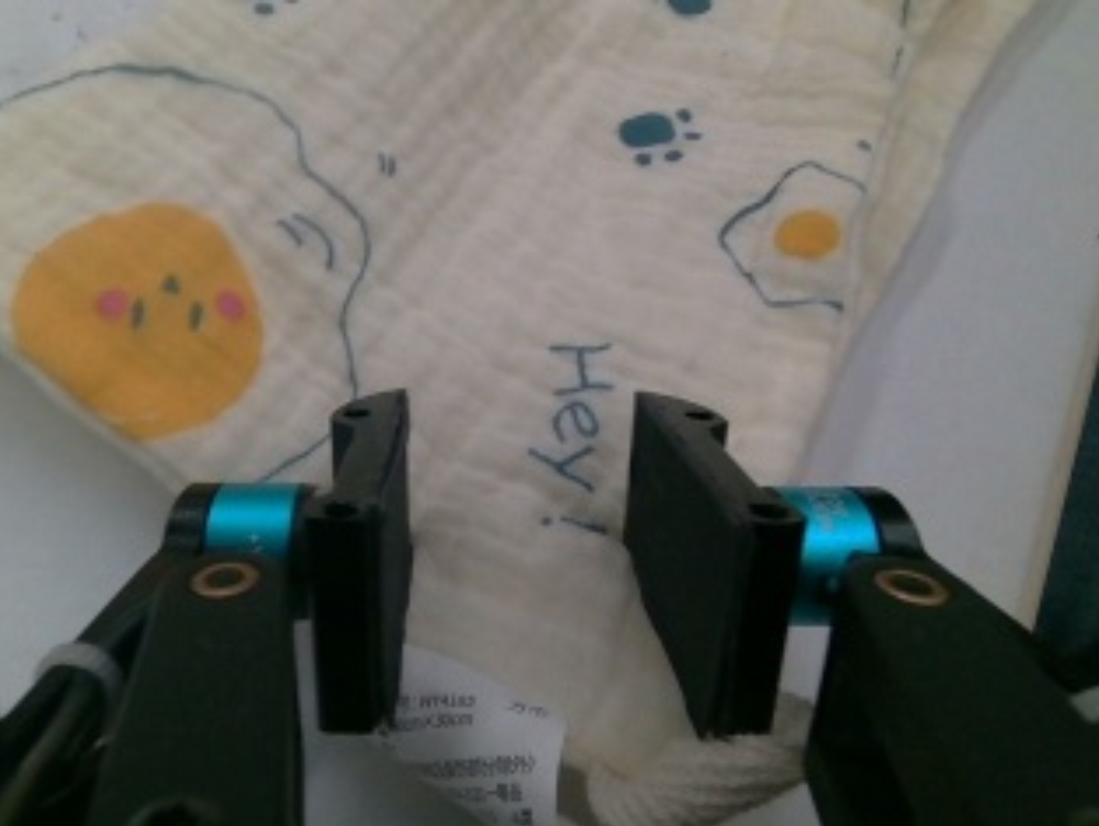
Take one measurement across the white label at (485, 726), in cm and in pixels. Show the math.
Actual size ≈ 1.2 cm
Edges: (450, 793), (506, 688)
Size in pixels = √((506 − 450)² + (793 − 688)²) = 119 px
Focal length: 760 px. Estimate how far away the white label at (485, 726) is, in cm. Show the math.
Depth = focal length × actual size ÷ size in pixels = 760 × 1.2 ÷ 119 = 7.7 cm
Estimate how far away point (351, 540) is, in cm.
7.1
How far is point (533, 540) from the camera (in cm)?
9.8
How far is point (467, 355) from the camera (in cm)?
12.2
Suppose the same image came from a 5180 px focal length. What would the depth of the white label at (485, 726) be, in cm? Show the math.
Depth = focal length × actual size ÷ size in pixels = 5180 × 1.2 ÷ 119 = 52.2 cm
